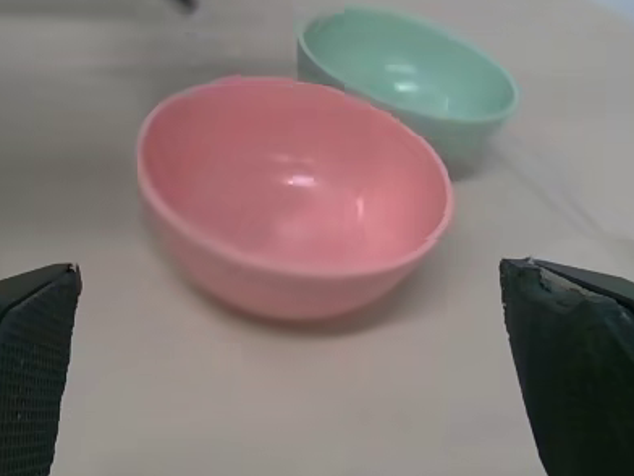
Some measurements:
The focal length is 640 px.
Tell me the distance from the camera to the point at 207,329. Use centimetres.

25.7 cm.

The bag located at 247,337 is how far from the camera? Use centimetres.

Can't see any bag.

